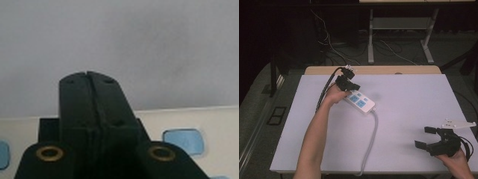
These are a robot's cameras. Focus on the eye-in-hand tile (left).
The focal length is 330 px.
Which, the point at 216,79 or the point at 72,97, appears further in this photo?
the point at 216,79

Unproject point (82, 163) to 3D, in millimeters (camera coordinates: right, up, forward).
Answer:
(-9, -18, 79)

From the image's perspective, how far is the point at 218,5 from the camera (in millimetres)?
229

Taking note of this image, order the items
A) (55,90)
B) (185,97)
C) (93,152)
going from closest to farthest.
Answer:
(93,152) → (55,90) → (185,97)

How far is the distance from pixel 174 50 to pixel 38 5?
86 millimetres

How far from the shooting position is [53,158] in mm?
70

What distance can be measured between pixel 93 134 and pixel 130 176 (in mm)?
13

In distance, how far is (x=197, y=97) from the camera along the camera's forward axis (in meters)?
0.20

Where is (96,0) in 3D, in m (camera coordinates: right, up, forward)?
(-0.015, 0.055, 0.204)

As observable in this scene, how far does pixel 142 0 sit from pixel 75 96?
5.42 inches

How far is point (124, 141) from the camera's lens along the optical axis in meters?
0.08

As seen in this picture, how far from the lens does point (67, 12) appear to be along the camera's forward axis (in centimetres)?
19.5

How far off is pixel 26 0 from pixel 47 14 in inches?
0.61

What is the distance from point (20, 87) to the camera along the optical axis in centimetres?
17.1

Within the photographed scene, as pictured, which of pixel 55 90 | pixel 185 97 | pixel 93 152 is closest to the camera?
pixel 93 152

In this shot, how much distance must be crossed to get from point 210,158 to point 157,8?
0.336 ft

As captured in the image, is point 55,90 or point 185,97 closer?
point 55,90

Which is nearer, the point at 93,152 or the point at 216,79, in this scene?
the point at 93,152

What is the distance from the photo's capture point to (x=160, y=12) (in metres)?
0.21

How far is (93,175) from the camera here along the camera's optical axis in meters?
0.08

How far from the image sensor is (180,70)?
7.99 inches

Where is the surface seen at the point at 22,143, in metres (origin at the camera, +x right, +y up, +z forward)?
(-0.040, -0.022, 0.131)

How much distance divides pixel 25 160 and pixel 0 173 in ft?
0.21
